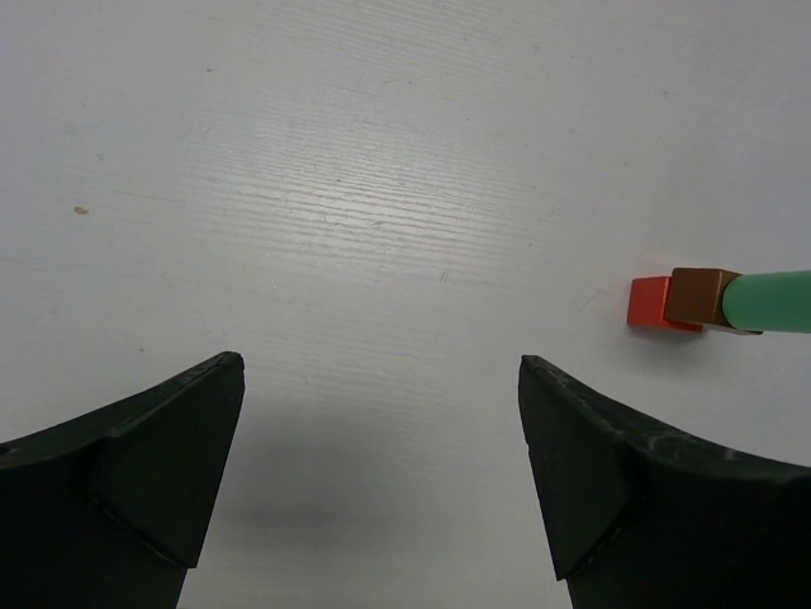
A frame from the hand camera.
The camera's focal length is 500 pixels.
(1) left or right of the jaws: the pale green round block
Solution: right
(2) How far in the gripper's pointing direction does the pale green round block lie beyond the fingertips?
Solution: 6.8 cm
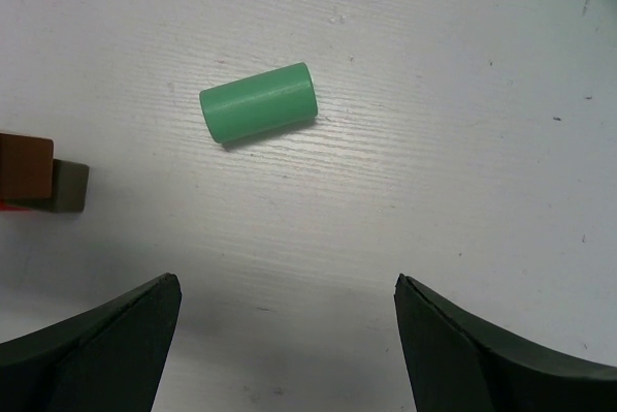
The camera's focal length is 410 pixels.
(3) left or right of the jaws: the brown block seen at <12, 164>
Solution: left
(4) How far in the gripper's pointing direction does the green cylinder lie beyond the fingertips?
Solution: 11.0 cm
